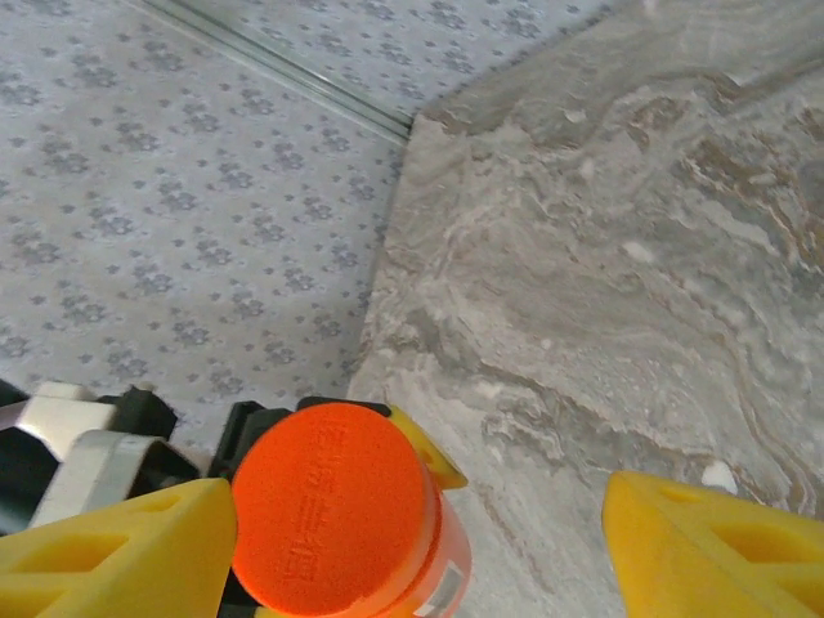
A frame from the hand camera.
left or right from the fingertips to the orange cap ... Left.
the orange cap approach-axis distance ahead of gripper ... 1.8 cm.
